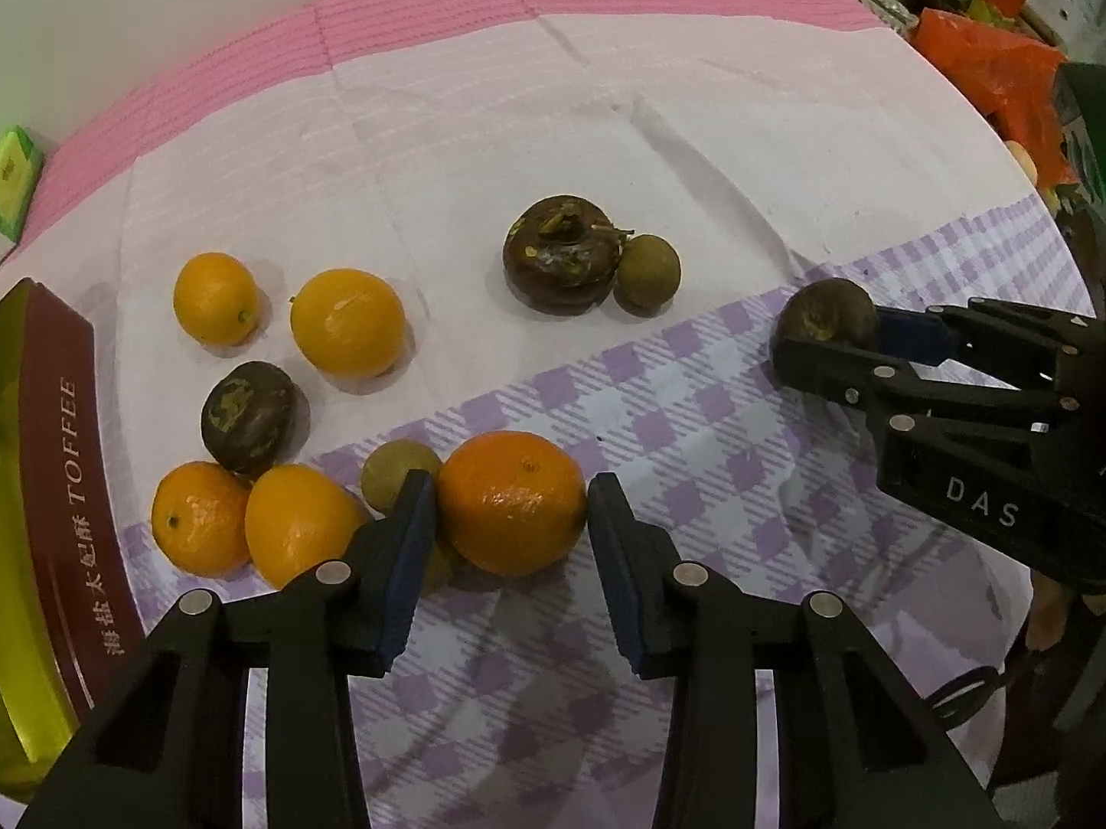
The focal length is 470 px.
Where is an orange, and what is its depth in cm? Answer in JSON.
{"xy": [509, 487], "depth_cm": 11.0}
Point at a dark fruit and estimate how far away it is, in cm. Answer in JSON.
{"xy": [249, 411], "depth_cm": 13.3}
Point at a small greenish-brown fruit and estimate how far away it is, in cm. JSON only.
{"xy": [386, 470], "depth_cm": 12.8}
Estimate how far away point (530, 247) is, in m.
0.16
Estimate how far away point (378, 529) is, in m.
0.09
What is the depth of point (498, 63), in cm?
23.8
